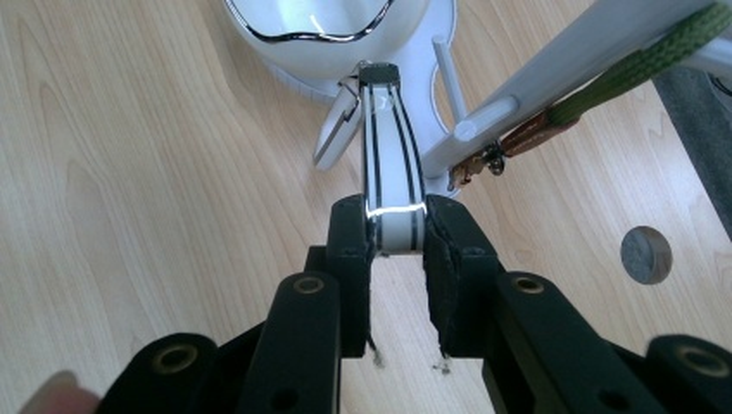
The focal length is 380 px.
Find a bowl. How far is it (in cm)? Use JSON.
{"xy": [313, 37], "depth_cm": 20.0}
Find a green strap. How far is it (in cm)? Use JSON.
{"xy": [703, 26], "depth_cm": 9.8}
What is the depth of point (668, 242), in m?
0.318
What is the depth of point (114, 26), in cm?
27.2
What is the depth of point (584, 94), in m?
0.131
